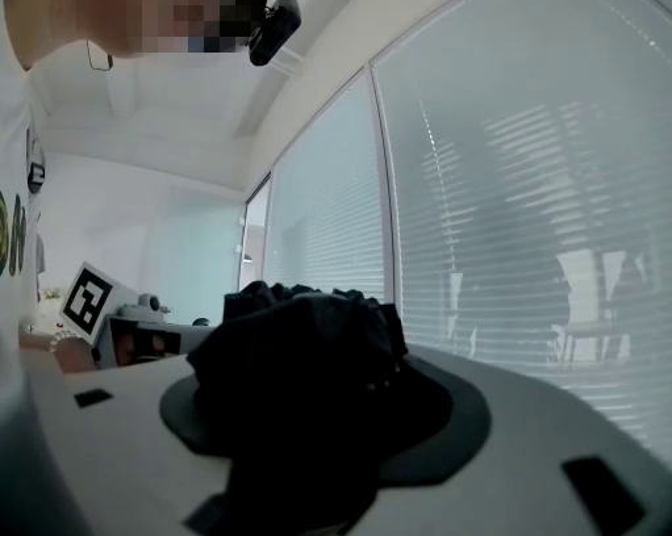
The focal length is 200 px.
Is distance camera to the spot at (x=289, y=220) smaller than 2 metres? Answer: yes
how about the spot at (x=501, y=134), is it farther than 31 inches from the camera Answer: no
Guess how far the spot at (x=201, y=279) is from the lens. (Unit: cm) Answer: Its depth is about 203.2 centimetres.
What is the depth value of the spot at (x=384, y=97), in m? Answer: The spot at (x=384, y=97) sits about 0.648 metres away.
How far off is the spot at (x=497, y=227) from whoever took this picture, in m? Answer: Estimated at 0.372 metres.
